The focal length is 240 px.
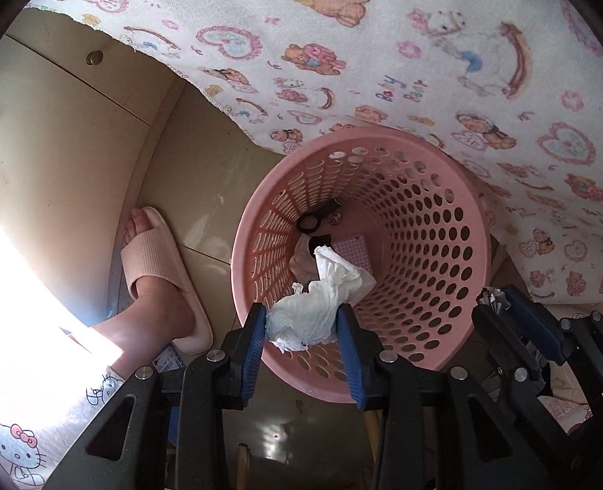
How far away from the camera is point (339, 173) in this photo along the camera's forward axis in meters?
0.257

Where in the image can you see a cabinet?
(43, 122)

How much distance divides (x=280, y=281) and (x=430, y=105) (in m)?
0.260

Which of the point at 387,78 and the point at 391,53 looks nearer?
the point at 391,53

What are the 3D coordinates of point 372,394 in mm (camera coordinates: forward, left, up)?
(64, -23, -47)

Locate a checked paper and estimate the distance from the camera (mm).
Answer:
(353, 251), 375 mm

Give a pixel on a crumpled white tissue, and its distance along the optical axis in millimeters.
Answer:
[311,308], 117 millimeters

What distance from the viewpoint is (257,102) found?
18.2cm

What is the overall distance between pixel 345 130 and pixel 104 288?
1.501ft

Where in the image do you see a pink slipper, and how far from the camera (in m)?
(157,268), 0.326 m

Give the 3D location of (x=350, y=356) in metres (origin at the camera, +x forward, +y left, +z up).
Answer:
(0.087, -0.019, -0.044)

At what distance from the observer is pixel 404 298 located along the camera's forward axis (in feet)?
1.023

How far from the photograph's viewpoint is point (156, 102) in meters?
0.298

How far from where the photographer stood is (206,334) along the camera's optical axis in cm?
38.6

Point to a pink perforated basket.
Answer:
(438,237)

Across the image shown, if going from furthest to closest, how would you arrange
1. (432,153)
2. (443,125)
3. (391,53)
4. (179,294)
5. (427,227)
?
(179,294), (427,227), (432,153), (443,125), (391,53)

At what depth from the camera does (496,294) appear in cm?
10.0

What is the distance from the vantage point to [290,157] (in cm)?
17.5

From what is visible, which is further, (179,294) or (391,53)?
(179,294)

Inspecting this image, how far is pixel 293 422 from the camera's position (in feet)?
1.401

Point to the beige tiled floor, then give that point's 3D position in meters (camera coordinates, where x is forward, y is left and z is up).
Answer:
(189, 174), at (0.378, 0.194, 0.124)

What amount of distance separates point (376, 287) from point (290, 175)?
0.275 m

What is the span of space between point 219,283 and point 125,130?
0.298 metres
